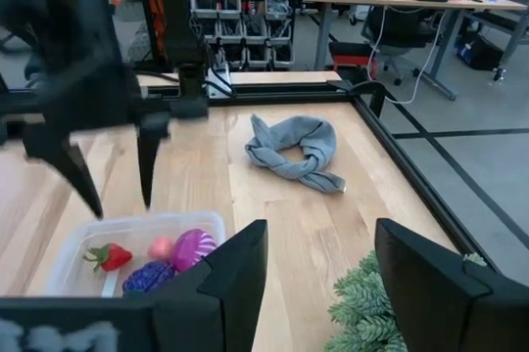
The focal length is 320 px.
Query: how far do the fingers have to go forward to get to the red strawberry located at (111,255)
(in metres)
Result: About 0.210 m.
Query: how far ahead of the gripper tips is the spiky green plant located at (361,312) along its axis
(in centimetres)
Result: About 9.6 cm.
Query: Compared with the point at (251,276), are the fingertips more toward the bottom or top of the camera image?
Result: Top.
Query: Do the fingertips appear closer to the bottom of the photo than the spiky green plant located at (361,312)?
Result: No.
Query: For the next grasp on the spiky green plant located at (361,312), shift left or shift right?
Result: Right.
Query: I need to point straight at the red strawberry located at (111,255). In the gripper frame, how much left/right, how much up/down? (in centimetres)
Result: 21.7 cm left; 15.4 cm down.
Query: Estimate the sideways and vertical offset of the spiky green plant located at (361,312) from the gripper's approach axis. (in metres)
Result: 0.044 m right; 0.127 m down.
